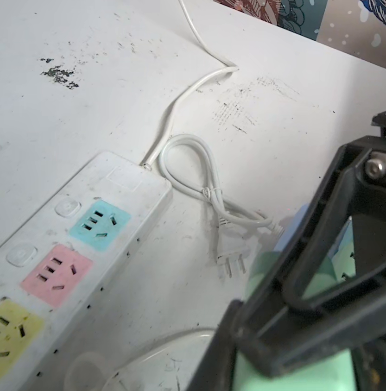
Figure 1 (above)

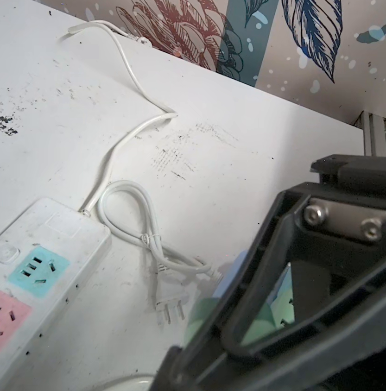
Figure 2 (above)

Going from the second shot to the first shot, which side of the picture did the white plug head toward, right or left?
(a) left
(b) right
b
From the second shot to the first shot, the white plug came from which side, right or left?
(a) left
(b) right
a
